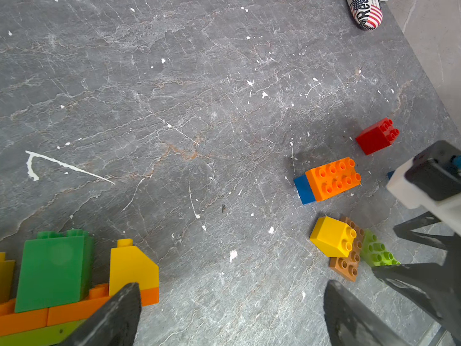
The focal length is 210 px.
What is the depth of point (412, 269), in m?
0.203
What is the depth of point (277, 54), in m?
0.313
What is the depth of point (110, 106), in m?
0.201
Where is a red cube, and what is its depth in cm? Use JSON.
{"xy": [378, 136], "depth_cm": 30.1}
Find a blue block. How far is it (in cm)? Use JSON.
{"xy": [304, 196], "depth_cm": 24.8}
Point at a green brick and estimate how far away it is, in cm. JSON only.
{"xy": [55, 272], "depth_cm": 12.9}
